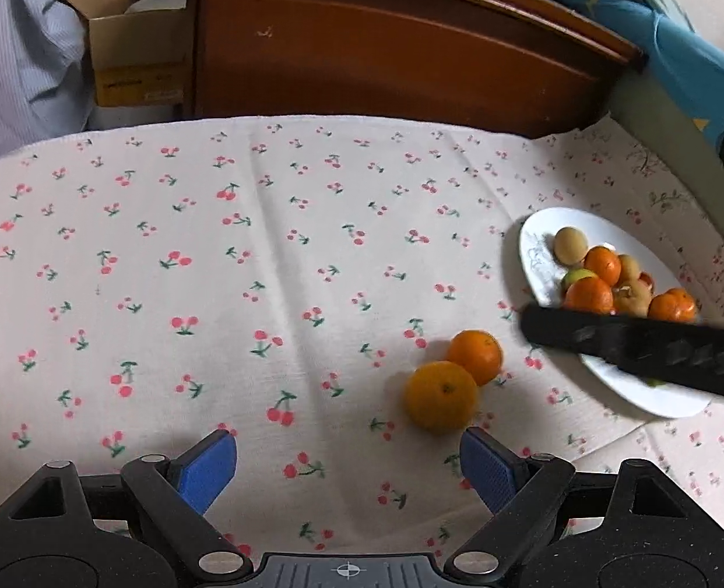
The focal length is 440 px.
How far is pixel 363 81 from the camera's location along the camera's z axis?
0.388 m

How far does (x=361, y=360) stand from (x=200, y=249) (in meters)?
0.112

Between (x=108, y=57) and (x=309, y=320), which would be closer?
(x=309, y=320)

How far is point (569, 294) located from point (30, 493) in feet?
0.934

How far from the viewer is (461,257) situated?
0.286 m

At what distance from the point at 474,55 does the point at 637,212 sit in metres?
0.222

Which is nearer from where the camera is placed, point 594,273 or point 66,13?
point 594,273

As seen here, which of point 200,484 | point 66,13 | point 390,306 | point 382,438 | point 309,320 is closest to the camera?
point 200,484

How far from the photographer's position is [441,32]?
35.3 centimetres

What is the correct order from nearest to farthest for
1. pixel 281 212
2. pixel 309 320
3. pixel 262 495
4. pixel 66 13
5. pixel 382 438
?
pixel 262 495, pixel 382 438, pixel 309 320, pixel 281 212, pixel 66 13

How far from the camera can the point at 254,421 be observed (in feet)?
0.587

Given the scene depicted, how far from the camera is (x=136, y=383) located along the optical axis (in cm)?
17.7

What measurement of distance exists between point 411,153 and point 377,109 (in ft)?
0.303

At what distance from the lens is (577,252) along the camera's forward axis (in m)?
0.295

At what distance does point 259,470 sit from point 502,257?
219mm

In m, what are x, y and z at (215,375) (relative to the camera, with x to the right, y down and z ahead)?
(-0.067, 0.037, 0.190)

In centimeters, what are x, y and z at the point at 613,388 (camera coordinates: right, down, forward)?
(16.2, 5.7, 24.1)

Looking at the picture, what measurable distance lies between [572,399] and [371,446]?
129mm

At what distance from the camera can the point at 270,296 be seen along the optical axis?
227 millimetres

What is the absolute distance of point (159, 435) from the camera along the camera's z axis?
16.5cm

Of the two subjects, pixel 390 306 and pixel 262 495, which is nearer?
pixel 262 495

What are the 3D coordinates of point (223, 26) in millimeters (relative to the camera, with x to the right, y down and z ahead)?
(-119, -239, 319)

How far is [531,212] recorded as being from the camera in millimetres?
351
